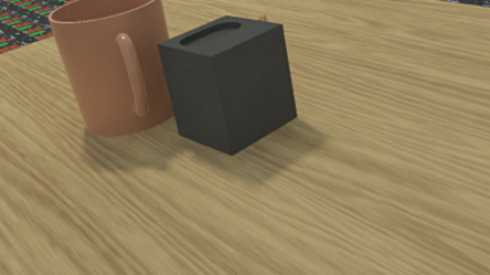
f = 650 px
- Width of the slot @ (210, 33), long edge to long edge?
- about 1.1 in
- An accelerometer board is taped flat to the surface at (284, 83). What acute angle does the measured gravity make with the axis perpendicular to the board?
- about 90 degrees
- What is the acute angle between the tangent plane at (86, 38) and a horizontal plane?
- about 89 degrees
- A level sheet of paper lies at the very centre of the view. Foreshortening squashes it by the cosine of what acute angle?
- about 63 degrees
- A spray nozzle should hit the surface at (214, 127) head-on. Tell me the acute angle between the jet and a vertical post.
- about 90 degrees
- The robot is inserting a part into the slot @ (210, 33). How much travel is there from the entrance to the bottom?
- about 0.2 in
